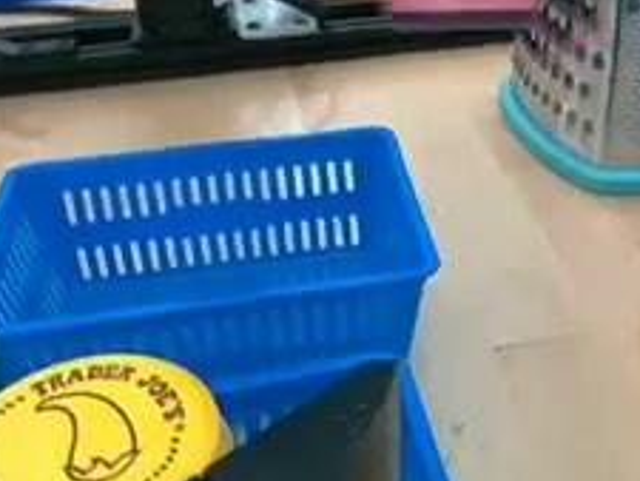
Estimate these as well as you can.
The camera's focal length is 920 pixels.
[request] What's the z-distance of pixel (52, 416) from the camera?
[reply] ~17.9cm.
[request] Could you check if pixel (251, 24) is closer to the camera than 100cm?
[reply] Yes.
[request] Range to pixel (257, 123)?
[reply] ~54.2cm.
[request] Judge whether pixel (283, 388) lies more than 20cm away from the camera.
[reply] Yes.
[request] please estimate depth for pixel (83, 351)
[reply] ~29.8cm.
